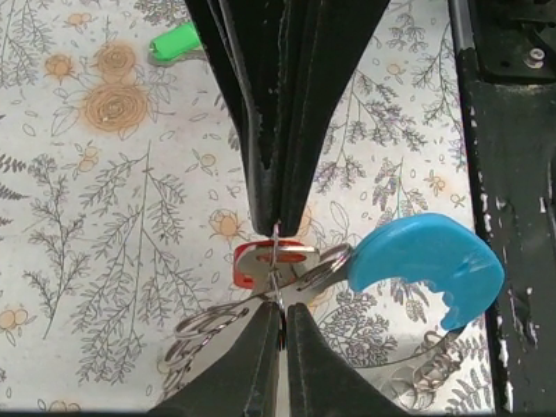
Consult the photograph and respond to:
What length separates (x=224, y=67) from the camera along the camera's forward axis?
0.501ft

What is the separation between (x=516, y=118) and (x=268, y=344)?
312mm

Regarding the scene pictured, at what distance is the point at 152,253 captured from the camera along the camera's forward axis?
317mm

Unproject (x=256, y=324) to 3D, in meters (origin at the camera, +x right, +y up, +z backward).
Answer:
(-0.005, -0.027, -0.123)

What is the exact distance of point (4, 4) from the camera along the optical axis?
41.2 cm

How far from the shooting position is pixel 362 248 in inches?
6.31

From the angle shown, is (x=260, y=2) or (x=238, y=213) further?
(x=238, y=213)

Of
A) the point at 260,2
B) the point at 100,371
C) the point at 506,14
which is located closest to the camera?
the point at 260,2

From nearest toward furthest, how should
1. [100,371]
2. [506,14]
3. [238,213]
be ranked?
[100,371]
[238,213]
[506,14]

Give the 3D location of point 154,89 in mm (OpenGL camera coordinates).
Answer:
(-83, 80, -375)

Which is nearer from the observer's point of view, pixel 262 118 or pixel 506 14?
pixel 262 118

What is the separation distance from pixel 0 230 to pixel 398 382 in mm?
246

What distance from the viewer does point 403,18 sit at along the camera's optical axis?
1.339 ft

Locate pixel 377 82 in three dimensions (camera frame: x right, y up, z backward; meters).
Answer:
(0.069, 0.087, -0.379)

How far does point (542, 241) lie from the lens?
320 mm

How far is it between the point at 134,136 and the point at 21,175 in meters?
0.073

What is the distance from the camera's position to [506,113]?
0.365 meters

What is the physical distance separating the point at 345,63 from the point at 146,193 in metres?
0.241

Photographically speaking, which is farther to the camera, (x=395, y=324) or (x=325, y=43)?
(x=395, y=324)

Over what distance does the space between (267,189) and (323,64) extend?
0.035 metres

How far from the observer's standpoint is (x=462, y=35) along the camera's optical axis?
15.68 inches

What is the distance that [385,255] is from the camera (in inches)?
6.38

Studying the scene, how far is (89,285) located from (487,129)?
0.269 m
